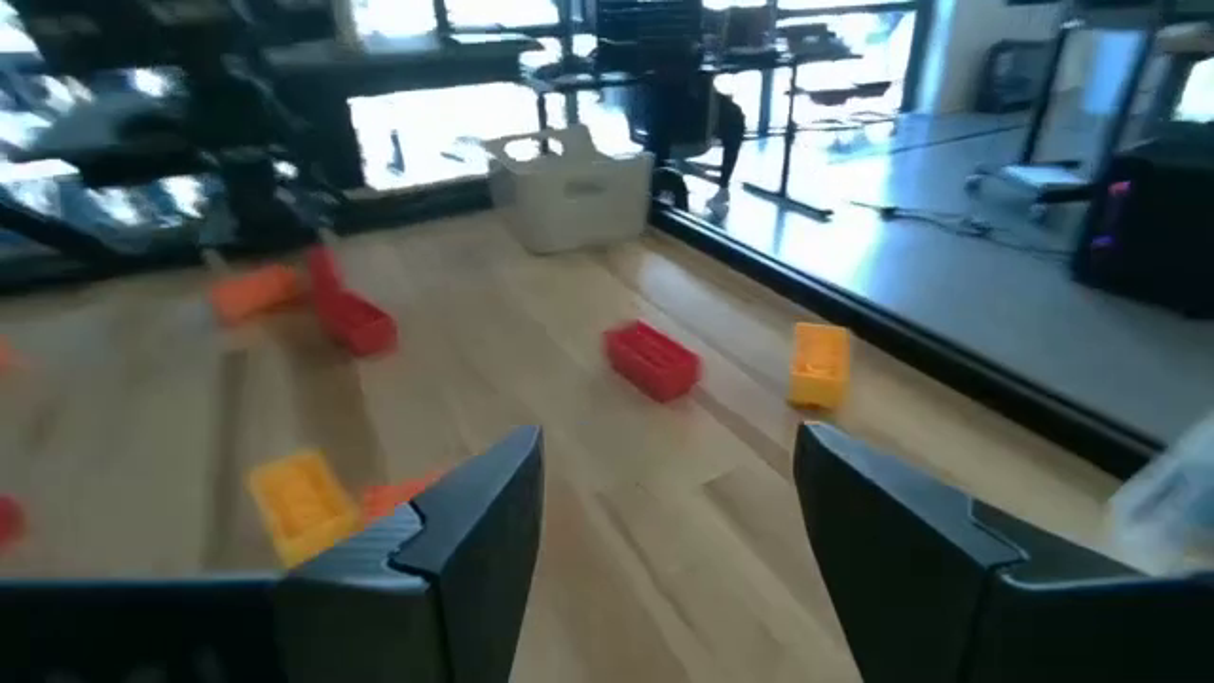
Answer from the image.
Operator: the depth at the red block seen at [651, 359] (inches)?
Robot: 15.1in
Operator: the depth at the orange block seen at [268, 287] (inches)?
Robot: 20.2in
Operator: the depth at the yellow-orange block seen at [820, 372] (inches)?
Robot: 14.2in
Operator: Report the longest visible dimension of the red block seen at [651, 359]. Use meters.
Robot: 0.069m
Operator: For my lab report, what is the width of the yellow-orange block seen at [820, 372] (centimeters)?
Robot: 3.2cm
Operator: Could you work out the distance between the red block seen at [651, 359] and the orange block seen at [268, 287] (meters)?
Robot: 0.344m
